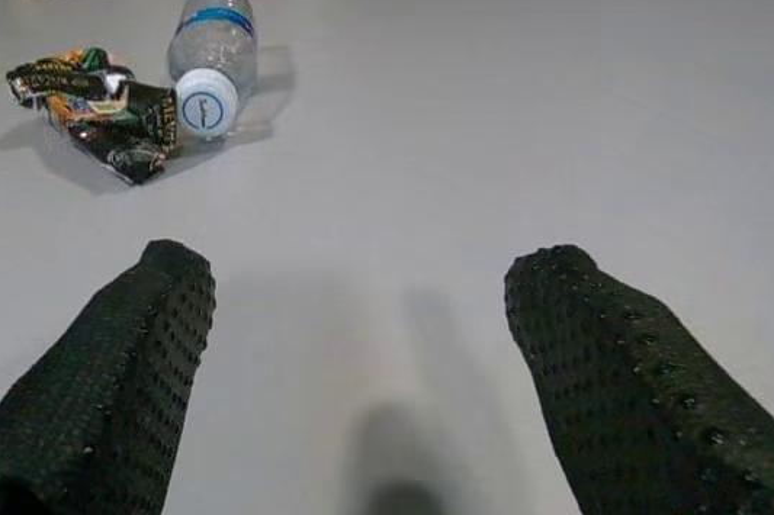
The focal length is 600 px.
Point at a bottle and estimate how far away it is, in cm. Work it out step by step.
Location: (214, 47)
Opposite edges: (167, 60), (256, 60)
Apparent span = 256 - 167 = 89 px
True span ≈ 4.9 cm
Depth = focal length × true span / apparent span = 600 × 4.9 / 89 = 33.0 cm
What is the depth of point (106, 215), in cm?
26.0
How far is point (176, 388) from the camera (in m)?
0.084
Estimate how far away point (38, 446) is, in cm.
5.9
